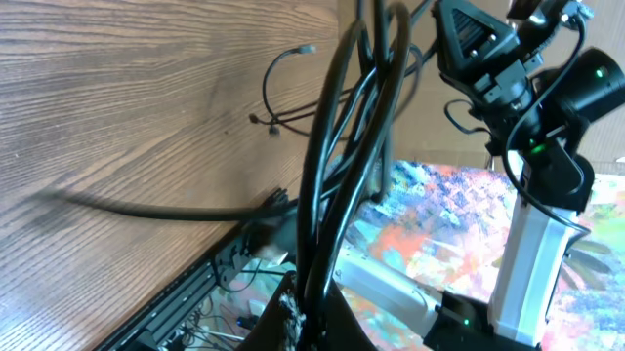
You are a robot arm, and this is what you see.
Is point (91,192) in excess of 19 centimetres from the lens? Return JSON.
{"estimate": true}
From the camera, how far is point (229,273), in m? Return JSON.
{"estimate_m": 0.544}
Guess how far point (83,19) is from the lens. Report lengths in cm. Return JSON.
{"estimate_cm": 31.7}
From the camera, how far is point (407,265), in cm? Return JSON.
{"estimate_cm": 118.7}
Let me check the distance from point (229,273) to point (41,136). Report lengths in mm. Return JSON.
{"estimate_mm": 340}
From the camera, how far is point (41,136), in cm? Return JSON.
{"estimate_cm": 29.8}
